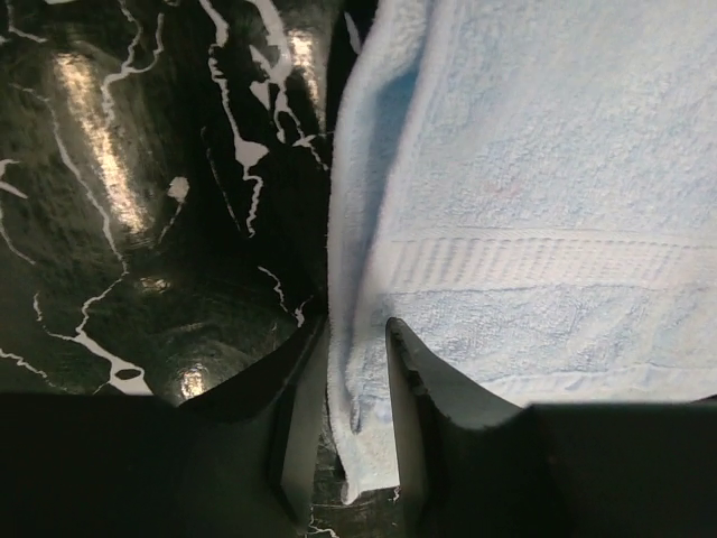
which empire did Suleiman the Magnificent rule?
Suleiman the Magnificent ruled the Ottoman Empire.

Give the depth of the towel located at <527, 201> relative to the camera.
14.2 cm

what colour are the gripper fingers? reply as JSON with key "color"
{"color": "black"}

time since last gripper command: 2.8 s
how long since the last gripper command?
2.8 s

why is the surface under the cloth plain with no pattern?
It isn't plain, it has white marble-like veins.

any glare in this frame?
Yes, there are bright light reflections on the glossy dark surface at the left.

